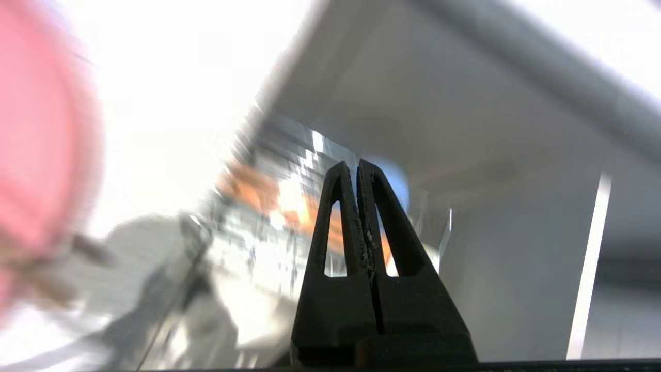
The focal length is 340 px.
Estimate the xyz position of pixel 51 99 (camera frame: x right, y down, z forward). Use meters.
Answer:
(-0.133, -0.043, 0.162)

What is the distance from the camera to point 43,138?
159mm

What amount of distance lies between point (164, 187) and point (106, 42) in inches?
3.30

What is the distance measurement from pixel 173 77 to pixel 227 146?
4.8 centimetres

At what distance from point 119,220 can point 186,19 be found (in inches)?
4.62

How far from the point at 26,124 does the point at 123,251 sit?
0.075m

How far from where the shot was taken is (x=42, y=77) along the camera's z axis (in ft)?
0.533

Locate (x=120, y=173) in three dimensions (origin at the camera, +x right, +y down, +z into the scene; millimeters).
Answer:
(-103, -7, 167)

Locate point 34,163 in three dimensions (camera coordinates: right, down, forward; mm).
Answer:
(-136, -12, 157)

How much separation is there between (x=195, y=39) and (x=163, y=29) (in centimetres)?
1.7

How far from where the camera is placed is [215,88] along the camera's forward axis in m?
0.188

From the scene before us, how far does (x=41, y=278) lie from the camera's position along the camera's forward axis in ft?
0.496

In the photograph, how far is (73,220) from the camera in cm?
15.8

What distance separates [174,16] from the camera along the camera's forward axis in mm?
190

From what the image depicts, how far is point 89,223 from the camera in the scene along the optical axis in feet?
0.525

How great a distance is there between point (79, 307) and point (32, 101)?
0.330 ft

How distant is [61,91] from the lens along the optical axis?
0.163 metres

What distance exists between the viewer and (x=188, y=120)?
0.594 feet
